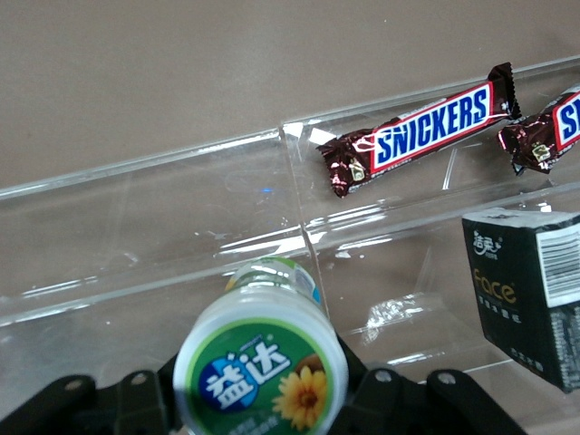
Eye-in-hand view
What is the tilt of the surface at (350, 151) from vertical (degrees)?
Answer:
68 deg
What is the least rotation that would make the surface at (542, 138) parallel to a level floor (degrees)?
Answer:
15 deg
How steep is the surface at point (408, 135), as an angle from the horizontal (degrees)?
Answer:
4 deg
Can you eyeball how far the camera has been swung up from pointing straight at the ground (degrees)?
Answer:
3 deg
